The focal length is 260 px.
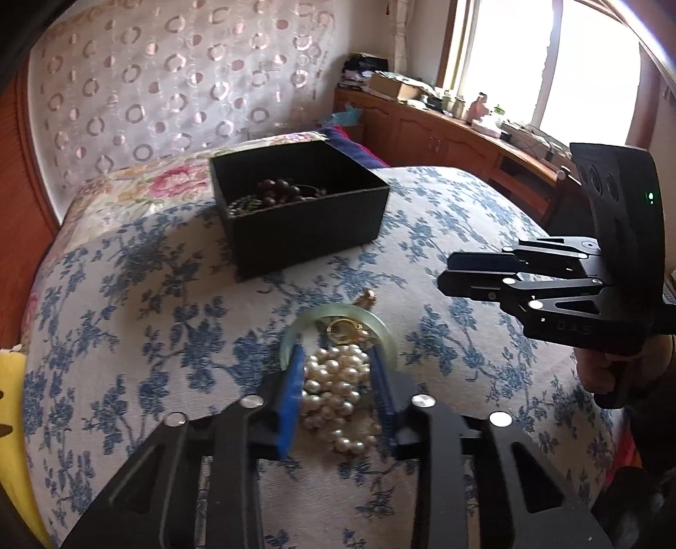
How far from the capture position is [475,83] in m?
1.256

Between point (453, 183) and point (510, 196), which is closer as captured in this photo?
point (453, 183)

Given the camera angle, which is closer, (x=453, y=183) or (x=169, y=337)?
(x=169, y=337)

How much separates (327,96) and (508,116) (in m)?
1.430

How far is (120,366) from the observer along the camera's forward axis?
12.5 centimetres

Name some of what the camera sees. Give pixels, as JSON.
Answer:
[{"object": "window", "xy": [549, 72]}]

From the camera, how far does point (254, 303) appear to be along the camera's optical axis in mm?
175

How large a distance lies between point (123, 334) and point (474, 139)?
1.482 metres

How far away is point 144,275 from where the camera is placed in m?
0.178

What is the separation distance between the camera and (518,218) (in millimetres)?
327

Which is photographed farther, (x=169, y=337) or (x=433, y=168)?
(x=433, y=168)

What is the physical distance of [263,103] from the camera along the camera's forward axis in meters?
1.553

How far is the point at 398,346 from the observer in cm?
16.5

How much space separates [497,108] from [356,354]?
5.692 feet

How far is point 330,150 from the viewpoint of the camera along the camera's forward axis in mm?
246

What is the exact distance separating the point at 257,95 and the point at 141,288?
78.41 inches

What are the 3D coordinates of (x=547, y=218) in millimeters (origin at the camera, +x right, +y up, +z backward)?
(674, 220, -611)

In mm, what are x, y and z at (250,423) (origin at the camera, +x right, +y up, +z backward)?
(-26, -41, -67)
